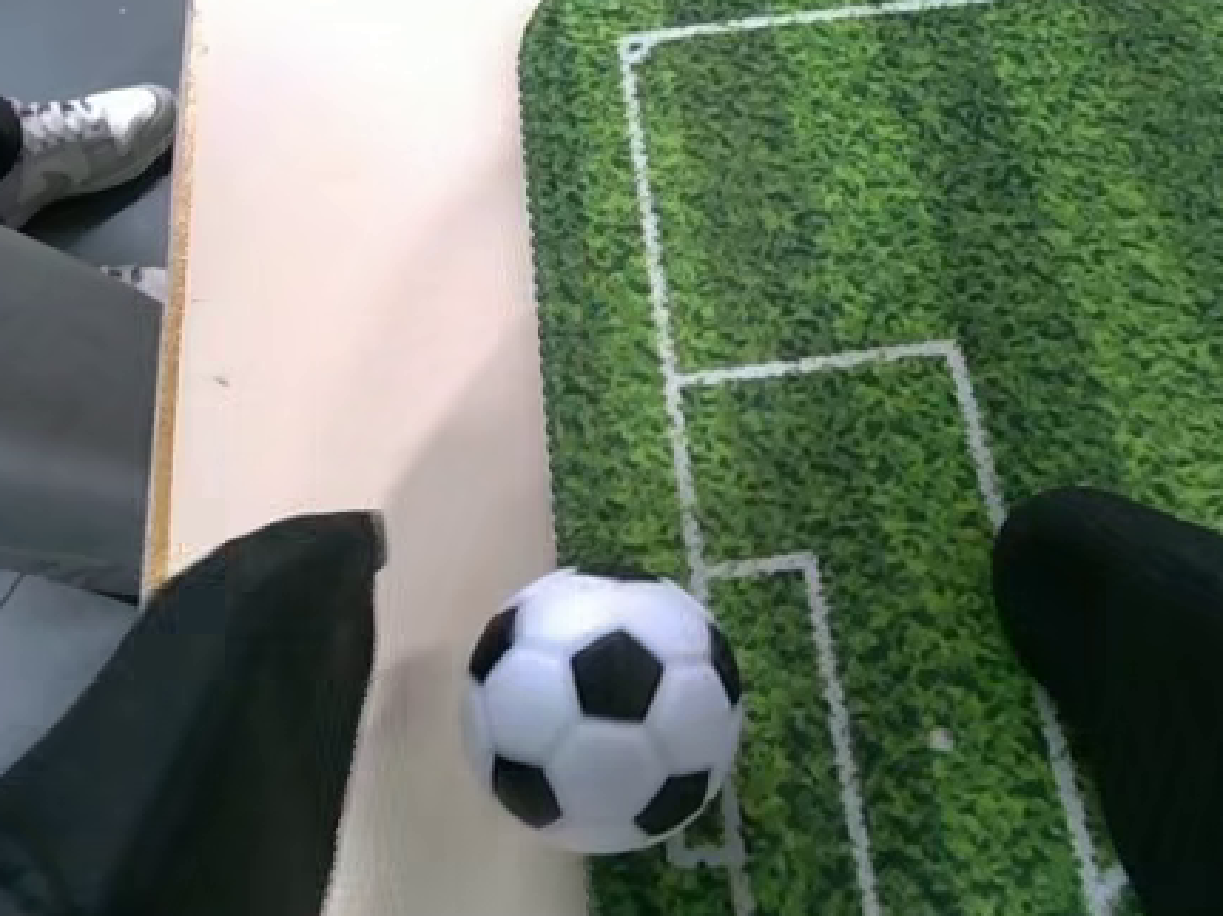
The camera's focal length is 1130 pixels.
### Wider than 1 centimeter? I mean the ball. (yes/no)
yes

### Depth estimate for the ball, please. Use centimeters. Leave out the unit.
8.6

